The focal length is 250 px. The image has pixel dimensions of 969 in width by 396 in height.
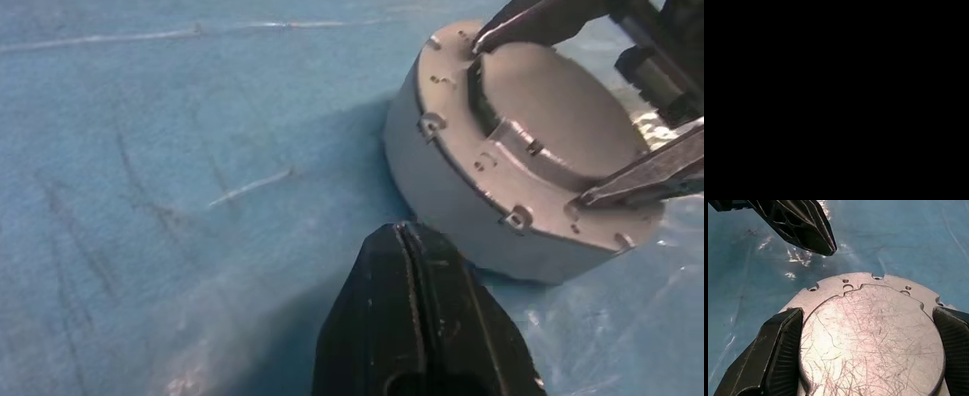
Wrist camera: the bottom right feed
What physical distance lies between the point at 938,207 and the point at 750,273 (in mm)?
178

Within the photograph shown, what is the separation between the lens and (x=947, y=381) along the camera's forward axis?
83 millimetres

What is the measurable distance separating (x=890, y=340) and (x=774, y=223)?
9.4cm

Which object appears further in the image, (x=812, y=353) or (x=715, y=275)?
(x=715, y=275)

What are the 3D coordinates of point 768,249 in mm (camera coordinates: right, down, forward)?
(-52, -36, 185)

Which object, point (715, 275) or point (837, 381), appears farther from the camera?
point (715, 275)

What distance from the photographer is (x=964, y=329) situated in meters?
0.079

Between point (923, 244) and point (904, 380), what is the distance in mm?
139

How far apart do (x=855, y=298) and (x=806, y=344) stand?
2.9 centimetres

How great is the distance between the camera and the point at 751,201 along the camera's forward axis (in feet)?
0.455

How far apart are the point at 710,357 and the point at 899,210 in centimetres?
19.0

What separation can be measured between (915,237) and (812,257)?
0.084 m

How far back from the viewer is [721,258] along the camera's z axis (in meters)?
0.179

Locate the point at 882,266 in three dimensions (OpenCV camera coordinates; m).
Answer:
(0.031, -0.022, 0.173)

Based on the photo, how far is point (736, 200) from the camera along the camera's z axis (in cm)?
14.5

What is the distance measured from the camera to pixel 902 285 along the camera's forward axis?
0.114 meters

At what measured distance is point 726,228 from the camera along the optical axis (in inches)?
8.02

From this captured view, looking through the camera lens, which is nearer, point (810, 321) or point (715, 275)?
point (810, 321)

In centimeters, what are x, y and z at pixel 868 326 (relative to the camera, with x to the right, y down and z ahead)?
(1.1, 1.0, 9.1)

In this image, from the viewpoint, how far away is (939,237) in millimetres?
196

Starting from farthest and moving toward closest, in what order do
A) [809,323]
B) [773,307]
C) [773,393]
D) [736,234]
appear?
[736,234] → [773,307] → [809,323] → [773,393]

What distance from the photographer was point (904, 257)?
0.590 ft

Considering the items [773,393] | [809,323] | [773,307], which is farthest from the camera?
[773,307]
